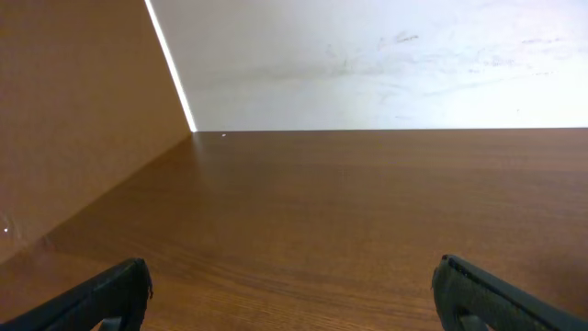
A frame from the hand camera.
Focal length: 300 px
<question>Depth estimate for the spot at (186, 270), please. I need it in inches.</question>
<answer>The depth of the spot at (186, 270) is 13.5in.</answer>
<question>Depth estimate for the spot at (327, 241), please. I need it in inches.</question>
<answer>The depth of the spot at (327, 241) is 13.8in.</answer>
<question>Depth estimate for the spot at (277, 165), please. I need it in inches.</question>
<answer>The depth of the spot at (277, 165) is 21.2in.</answer>
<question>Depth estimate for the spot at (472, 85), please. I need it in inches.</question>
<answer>The depth of the spot at (472, 85) is 20.3in.</answer>
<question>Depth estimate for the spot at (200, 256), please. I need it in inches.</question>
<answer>The depth of the spot at (200, 256) is 14.2in.</answer>
